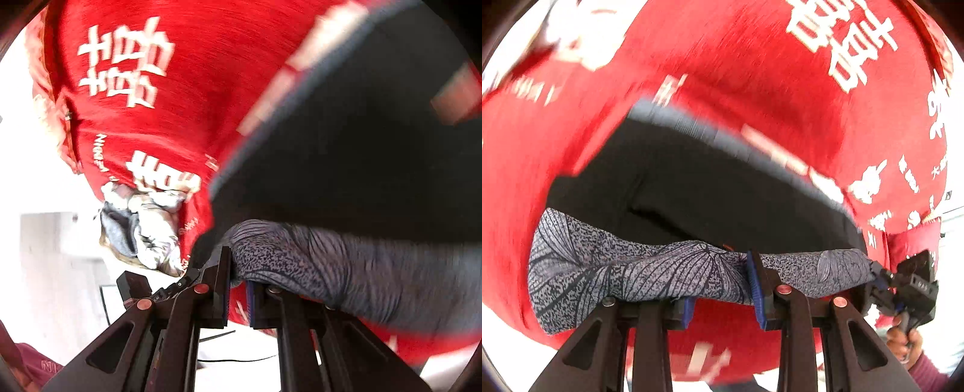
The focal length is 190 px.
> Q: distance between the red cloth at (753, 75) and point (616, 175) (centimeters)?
28.4 centimetres
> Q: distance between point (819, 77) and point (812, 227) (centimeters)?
30.1 centimetres
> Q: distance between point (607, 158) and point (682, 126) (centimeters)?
12.1 centimetres
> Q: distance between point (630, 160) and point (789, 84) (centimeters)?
30.2 centimetres
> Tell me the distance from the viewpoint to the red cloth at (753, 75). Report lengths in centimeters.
27.7 centimetres
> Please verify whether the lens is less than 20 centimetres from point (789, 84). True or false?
false
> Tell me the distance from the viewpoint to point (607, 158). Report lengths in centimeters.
19.5 centimetres
